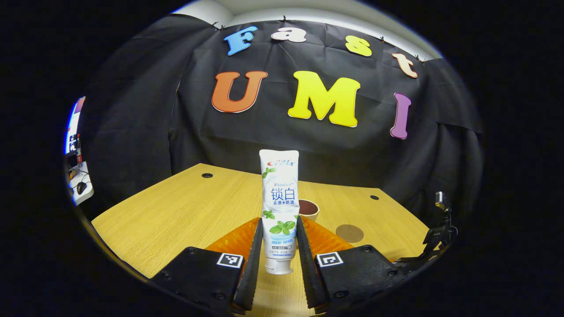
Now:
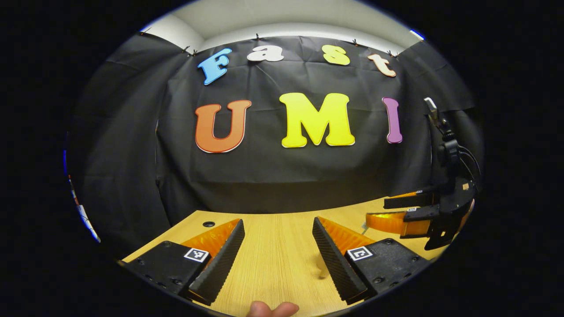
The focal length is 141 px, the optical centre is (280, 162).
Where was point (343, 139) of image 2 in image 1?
[345, 120]
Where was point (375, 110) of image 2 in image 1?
[384, 102]
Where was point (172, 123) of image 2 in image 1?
[192, 85]
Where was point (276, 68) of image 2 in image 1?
[297, 48]
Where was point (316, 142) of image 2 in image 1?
[319, 117]
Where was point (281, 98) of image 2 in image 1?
[295, 74]
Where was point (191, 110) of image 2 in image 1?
[212, 75]
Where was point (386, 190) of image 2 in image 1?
[378, 181]
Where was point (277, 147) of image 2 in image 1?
[283, 115]
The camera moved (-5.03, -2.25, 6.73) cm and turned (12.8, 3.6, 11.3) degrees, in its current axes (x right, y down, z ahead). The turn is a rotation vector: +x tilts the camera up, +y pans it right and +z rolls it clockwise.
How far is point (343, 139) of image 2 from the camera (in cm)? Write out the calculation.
Match in image 1: (345, 120)
Lens distortion: too large to triangulate
Depth ≈ 59.3 cm
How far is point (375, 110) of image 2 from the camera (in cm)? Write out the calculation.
Match in image 1: (384, 102)
Lens distortion: too large to triangulate
Depth ≈ 59.4 cm
